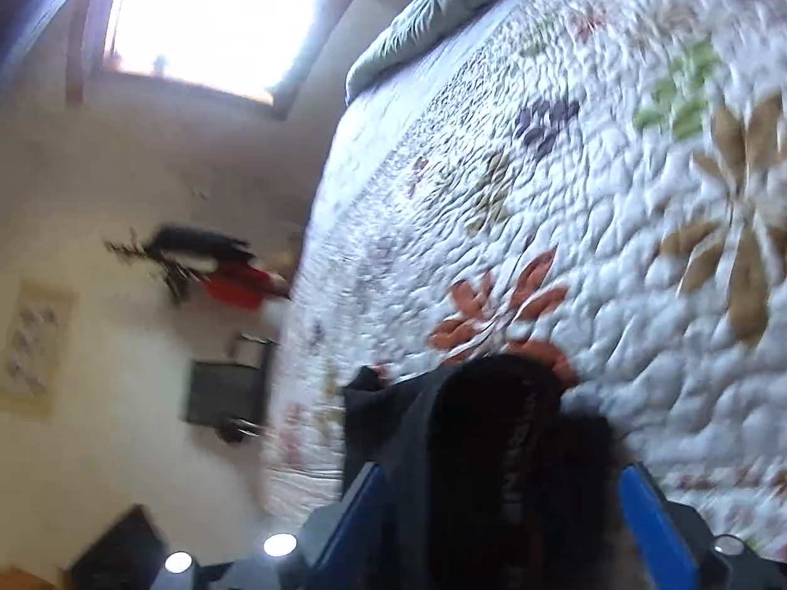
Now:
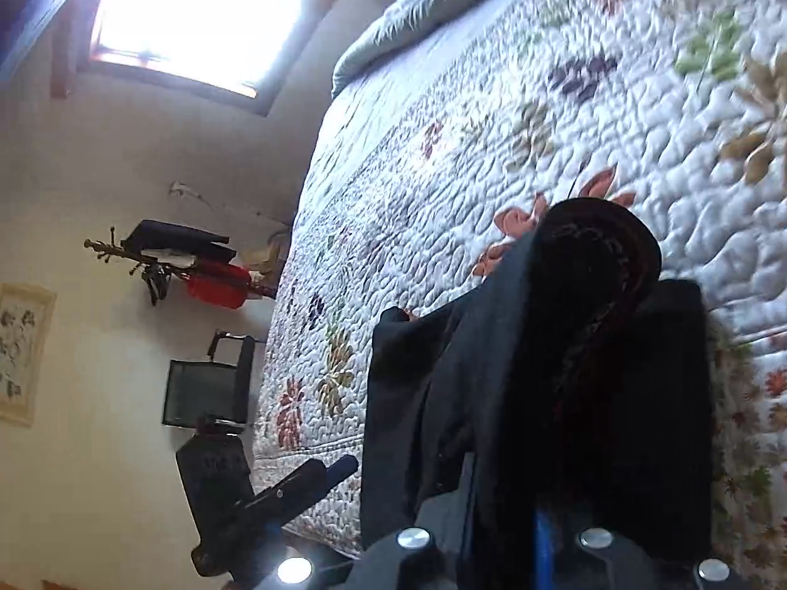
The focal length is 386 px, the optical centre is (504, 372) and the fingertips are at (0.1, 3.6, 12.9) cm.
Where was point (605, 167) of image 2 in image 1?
[547, 248]
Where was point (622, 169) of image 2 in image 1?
[561, 255]
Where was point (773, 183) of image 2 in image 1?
[714, 294]
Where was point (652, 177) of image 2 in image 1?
[586, 270]
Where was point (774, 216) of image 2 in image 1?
[707, 339]
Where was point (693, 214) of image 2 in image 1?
[619, 326]
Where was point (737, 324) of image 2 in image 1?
[648, 456]
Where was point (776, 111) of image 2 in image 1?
[738, 186]
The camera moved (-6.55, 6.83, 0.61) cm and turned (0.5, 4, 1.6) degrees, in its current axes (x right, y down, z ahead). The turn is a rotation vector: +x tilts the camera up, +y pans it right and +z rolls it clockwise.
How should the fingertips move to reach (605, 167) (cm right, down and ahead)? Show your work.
Same point in image 1: (547, 248)
Lens distortion: too large to triangulate
Depth ≈ 25.0 cm
Right of the camera ≈ 7.5 cm
Down from the camera ≈ -15.2 cm
From the fingertips = (right, down, depth) − fingertips = (7.5, -15.2, 25.0) − (0.1, 3.6, 12.9) = (7.4, -18.8, 12.1) cm
Would the fingertips close on that exact spot? no
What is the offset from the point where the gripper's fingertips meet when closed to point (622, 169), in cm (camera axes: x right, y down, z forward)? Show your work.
Same point in image 1: (561, 255)
Lens distortion: too large to triangulate
Depth ≈ 23.9 cm
Right of the camera ≈ 8.4 cm
Down from the camera ≈ -14.5 cm
From the fingertips = (right, down, depth) − fingertips = (8.4, -14.5, 23.9) − (0.1, 3.6, 12.9) = (8.3, -18.1, 11.0) cm
Would the fingertips close on that exact spot? no
